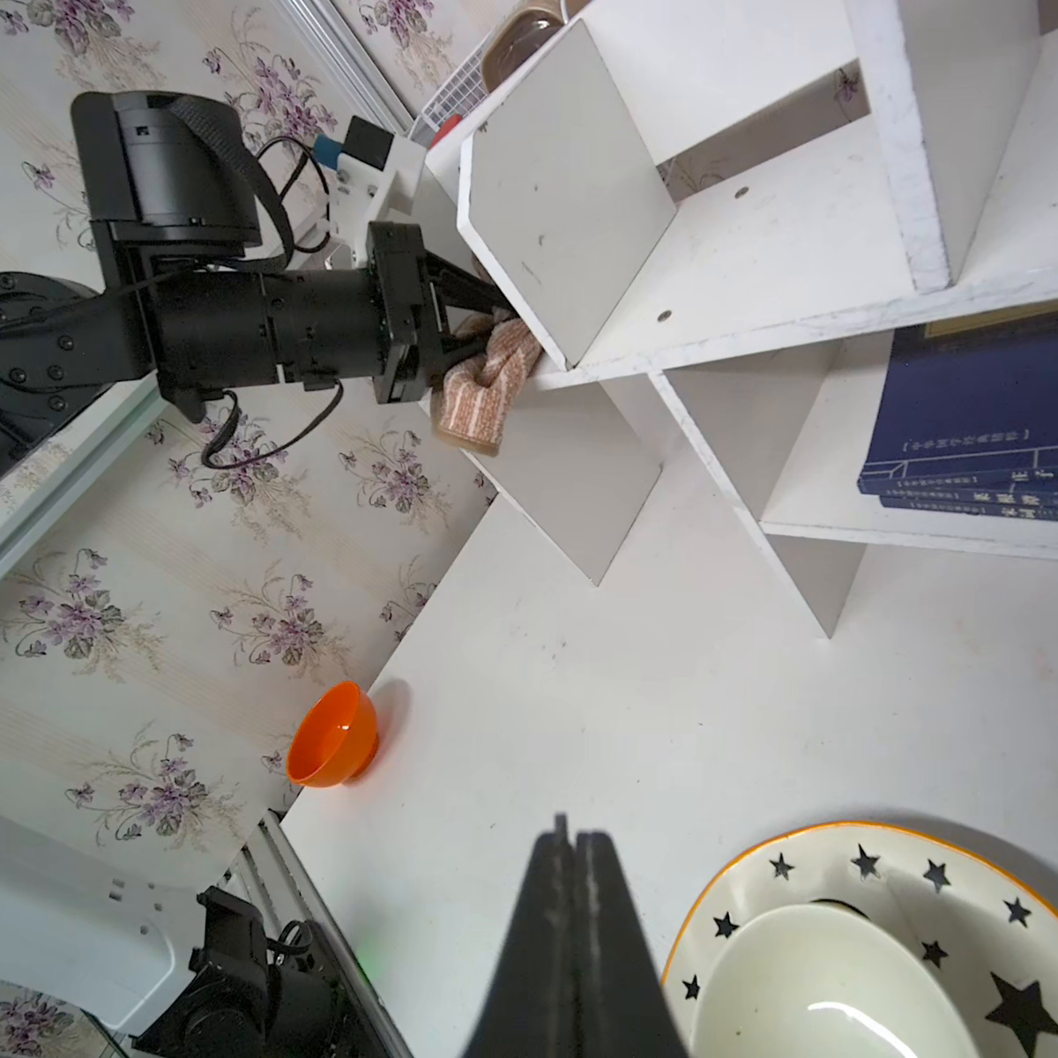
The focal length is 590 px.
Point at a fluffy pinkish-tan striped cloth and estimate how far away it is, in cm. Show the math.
Location: (482, 383)
Edge pixels: (453, 367), (516, 395)
Size in the image = √((516 - 453)² + (395 - 367)²) = 69 px
Physical size ≈ 4.1 cm
Depth = focal length × physical size / size in the image = 590 × 4.1 / 69 = 35.1 cm
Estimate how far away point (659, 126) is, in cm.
34.0
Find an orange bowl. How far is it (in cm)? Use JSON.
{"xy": [341, 714], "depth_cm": 69.3}
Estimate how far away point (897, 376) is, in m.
0.312
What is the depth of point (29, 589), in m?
0.587
